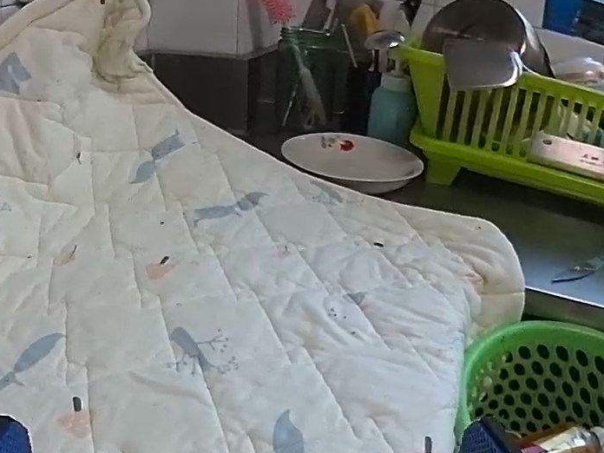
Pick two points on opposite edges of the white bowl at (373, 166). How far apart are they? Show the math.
True span ≈ 18.0 cm
Edge pixels: (284, 141), (414, 178)
Span in the image = √((414 − 284)² + (178 − 141)²) = 135 px
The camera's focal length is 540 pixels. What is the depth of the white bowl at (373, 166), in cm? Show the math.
Depth = focal length × true span ÷ span in the image = 540 × 18.0 ÷ 135 = 72.0 cm
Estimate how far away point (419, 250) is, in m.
0.498
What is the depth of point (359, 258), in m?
0.485
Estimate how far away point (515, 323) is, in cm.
47.1
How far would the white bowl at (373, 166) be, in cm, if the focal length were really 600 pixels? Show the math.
Depth = focal length × true span ÷ span in the image = 600 × 18.0 ÷ 135 = 80.0 cm
